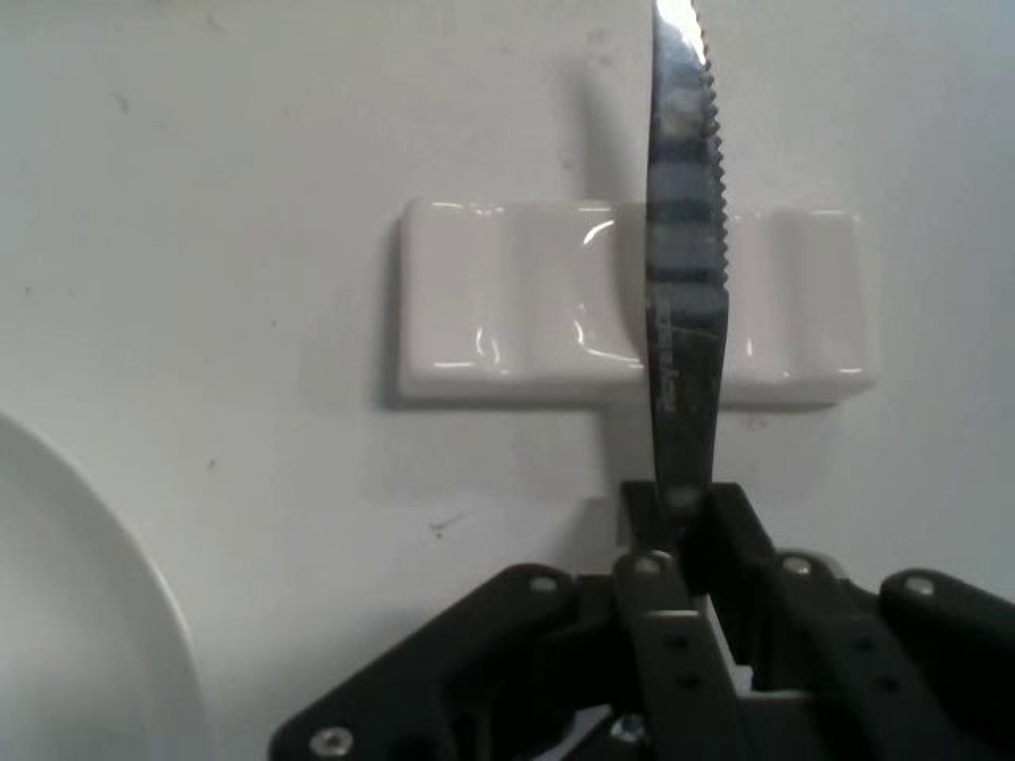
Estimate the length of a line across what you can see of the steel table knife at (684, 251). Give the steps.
Physical size ~ 1.6 cm
Edge pixels: (646, 251), (727, 251)
Apparent size = 727 - 646 = 81 px
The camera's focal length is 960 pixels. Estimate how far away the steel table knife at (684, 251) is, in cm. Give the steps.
Distance from the camera = focal length * physical size / apparent size = 960 * 1.6 / 81 = 19.0 cm
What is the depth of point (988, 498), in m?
0.22
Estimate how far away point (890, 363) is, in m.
0.23
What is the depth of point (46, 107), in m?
0.21
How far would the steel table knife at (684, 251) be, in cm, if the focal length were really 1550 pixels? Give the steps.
Distance from the camera = focal length * physical size / apparent size = 1550 * 1.6 / 81 = 30.6 cm
